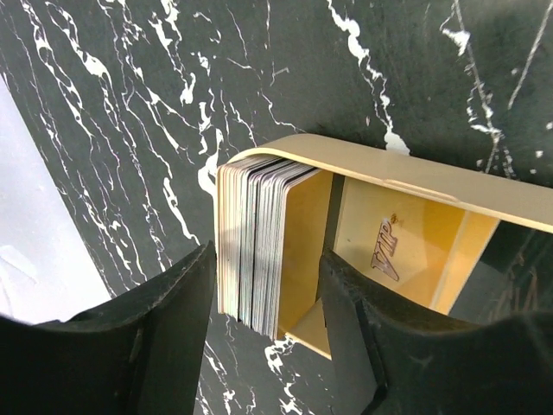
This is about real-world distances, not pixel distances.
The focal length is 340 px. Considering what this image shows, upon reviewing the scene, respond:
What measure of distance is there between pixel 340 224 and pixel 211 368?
0.816ft

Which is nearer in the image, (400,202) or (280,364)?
(400,202)

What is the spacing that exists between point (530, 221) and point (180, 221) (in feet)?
0.764

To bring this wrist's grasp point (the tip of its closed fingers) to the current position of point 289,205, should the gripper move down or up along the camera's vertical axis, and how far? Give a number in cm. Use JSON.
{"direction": "up", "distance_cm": 2.1}

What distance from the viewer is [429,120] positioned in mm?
144

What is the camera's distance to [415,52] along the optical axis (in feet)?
0.449

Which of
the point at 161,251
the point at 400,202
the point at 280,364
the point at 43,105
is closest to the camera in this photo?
the point at 400,202

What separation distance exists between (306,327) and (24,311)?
0.361m

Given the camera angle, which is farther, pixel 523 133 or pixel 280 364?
pixel 280 364

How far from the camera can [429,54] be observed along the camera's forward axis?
0.134 meters

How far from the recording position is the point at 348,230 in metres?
0.170

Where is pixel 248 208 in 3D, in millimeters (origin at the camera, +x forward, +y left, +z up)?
(136, 9, 0)

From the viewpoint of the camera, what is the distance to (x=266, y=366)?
284 millimetres

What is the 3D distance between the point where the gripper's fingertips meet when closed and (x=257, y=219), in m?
0.021

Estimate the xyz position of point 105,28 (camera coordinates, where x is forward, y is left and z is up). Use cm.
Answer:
(23.9, 11.7, 13.0)

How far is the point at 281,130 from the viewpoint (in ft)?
0.617

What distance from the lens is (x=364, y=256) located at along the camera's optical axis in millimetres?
170

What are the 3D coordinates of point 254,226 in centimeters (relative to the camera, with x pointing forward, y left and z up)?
(13.7, 0.6, -0.6)

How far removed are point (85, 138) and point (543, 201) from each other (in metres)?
0.337

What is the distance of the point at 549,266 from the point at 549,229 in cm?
5.4

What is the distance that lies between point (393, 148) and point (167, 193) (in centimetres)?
18.1

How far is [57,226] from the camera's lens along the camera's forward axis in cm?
40.4

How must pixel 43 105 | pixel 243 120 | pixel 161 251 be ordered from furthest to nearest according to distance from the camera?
pixel 43 105, pixel 161 251, pixel 243 120

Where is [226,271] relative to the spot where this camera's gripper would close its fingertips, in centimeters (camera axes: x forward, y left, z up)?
(1.1, 1.9, -1.0)

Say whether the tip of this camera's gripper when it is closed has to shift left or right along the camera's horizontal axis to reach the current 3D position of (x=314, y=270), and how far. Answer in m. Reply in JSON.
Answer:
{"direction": "right", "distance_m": 0.023}

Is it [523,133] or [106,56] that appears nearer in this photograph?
[523,133]

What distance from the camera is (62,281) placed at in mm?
403
